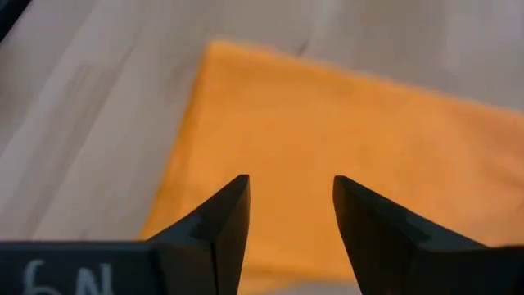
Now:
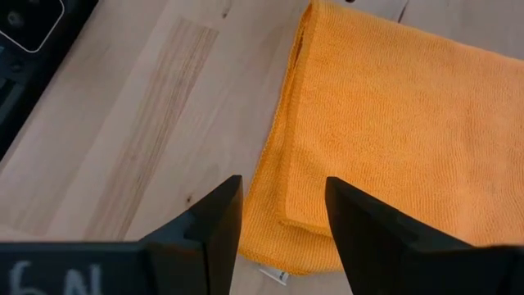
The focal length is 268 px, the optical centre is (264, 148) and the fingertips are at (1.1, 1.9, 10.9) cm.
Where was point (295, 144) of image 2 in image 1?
[191, 176]
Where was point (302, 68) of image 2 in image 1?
[200, 104]
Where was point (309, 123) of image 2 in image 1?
[206, 154]
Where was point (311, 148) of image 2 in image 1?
[206, 181]
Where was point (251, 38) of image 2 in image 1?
[153, 78]
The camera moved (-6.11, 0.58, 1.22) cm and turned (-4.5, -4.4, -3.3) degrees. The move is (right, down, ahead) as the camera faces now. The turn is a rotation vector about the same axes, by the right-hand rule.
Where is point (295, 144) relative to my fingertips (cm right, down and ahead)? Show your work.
Match in image 1: (191, 176)
Lens distortion: small
Without the rotation = (191, 176) rotated by (4.5, 4.4, 3.3) degrees = (212, 151)
Shift in x = 212 − 295 = -83 px
Pixels from centre = 212 − 264 = -52 px
Depth = (focal length × move right − pixels from centre × move ahead) ÷ shift = (268 × (-6.11) − (-52) × 1.22) ÷ (-83) = (-1637.48 − (-63.44)) ÷ (-83) = -1574.04 ÷ (-83) = 19.0 cm
Right of the camera = (x − centre x) × depth ÷ focal length = (295 − 264) × 19.0 ÷ 268 = 2.2 cm
Down from the camera = (y − centre y) × depth ÷ focal length = (144 − 148) × 19.0 ÷ 268 = -0.3 cm
From the fingertips = (right, down, depth) − fingertips = (2.2, -0.3, 19.0) − (1.1, 1.9, 10.9) = (1.1, -2.2, 8.1) cm
Between the fingers? no
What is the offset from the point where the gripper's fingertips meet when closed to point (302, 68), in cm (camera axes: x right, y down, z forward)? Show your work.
Match in image 1: (200, 104)
Lens distortion: small
Without the rotation = (200, 104) rotated by (4.5, 4.4, 3.3) degrees = (224, 80)
Shift in x = 224 − 302 = -78 px
Pixels from centre = 224 − 264 = -40 px
Depth = (focal length × move right − pixels from centre × move ahead) ÷ shift = (268 × (-6.11) − (-40) × 1.22) ÷ (-78) = (-1637.48 − (-48.8)) ÷ (-78) = -1588.68 ÷ (-78) = 20.4 cm
Right of the camera = (x − centre x) × depth ÷ focal length = (302 − 264) × 20.4 ÷ 268 = 2.9 cm
Down from the camera = (y − centre y) × depth ÷ focal length = (68 − 148) × 20.4 ÷ 268 = -6.1 cm
From the fingertips = (right, down, depth) − fingertips = (2.9, -6.1, 20.4) − (1.1, 1.9, 10.9) = (1.8, -8.0, 9.5) cm
Between the fingers? no
